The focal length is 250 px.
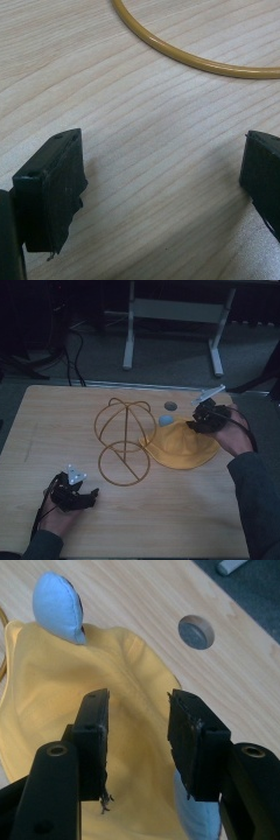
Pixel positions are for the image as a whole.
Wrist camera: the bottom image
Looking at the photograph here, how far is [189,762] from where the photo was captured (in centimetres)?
8.2

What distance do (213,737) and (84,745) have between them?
3.7 centimetres

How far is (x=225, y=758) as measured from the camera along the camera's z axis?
0.253ft

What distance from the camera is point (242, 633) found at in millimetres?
350

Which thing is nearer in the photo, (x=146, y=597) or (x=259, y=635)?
(x=146, y=597)

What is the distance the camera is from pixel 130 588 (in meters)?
0.32

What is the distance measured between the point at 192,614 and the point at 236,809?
302 mm

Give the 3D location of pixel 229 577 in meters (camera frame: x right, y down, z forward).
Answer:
(0.430, -0.593, 1.275)

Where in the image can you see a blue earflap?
(58, 607)

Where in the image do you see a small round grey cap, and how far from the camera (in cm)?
[196,631], 32.8 cm

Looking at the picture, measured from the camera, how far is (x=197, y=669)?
0.31m

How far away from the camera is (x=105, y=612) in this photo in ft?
0.97

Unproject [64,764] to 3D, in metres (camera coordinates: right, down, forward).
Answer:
(-0.019, 0.016, 0.062)

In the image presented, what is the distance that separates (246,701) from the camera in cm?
31.8

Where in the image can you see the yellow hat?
[60, 712]

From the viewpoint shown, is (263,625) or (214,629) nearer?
(214,629)

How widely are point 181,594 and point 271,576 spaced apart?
4.254 ft

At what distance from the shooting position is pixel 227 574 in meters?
1.27

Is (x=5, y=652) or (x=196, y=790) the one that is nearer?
(x=196, y=790)

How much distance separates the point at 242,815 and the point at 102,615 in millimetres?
269
